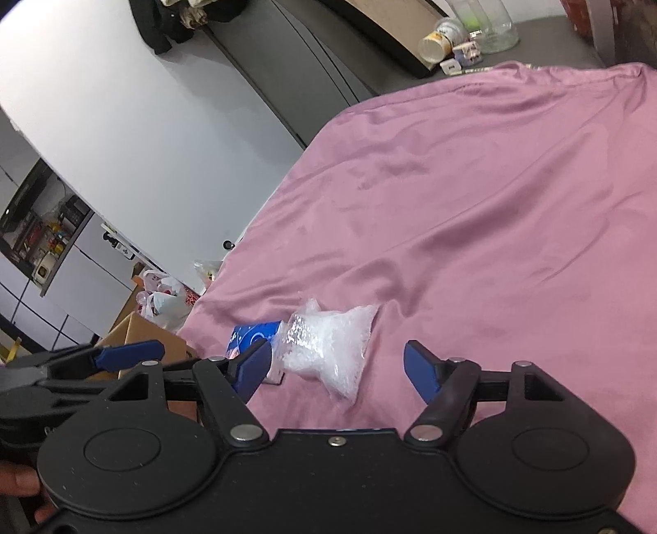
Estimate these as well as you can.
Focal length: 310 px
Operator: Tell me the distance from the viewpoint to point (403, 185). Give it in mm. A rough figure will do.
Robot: 287 mm
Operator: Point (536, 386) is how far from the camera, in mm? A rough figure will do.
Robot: 74 mm
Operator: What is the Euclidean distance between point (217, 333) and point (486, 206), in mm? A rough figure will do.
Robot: 304 mm
